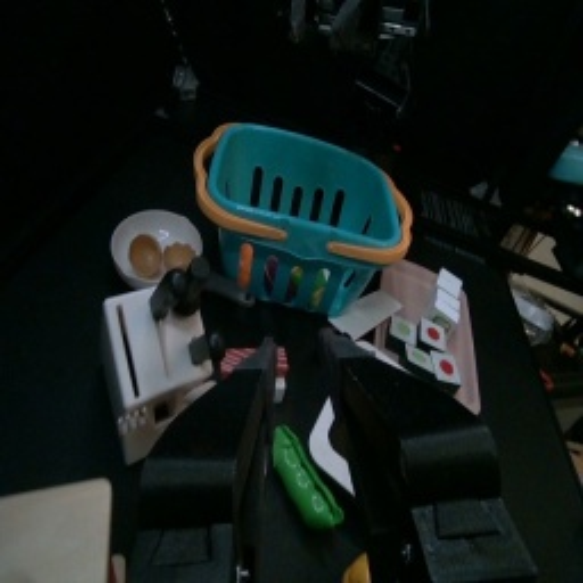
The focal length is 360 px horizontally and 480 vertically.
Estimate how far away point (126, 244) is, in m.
0.472
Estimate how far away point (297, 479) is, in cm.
33.5
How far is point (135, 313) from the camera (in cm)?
27.3
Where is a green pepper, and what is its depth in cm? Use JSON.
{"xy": [304, 483], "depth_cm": 33.3}
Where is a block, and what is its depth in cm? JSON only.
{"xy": [422, 358], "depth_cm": 48.2}
